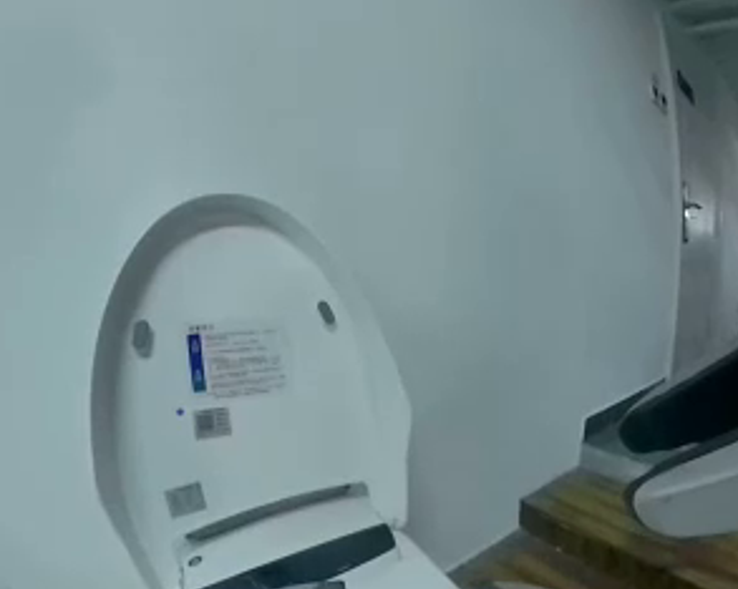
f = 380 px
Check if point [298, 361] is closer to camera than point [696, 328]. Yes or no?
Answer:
yes
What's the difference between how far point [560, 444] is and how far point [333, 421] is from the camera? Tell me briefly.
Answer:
Point [560, 444] is more remote from the camera than point [333, 421] by 0.537 m.
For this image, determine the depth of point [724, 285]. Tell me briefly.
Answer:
The camera is separated from point [724, 285] by 2.305 m.
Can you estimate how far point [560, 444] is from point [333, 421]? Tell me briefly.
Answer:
The distance from point [333, 421] to point [560, 444] is 0.924 m.
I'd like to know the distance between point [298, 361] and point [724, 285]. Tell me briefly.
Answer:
The estimated distance from point [724, 285] to point [298, 361] is 3.332 m.
